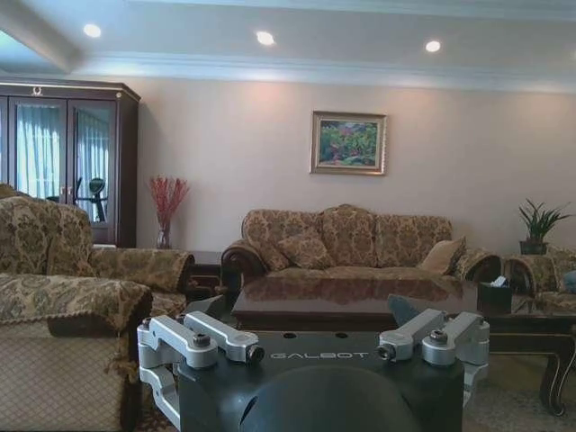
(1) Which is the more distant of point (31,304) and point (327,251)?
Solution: Looks like point (327,251).
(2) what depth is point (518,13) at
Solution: 2.74 m, roughly.
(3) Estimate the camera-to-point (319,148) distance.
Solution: The camera is 3.73 m from point (319,148).
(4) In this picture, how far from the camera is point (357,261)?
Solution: About 3.43 m from the camera.
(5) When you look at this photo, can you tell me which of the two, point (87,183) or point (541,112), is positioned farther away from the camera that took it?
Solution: That would be point (541,112).
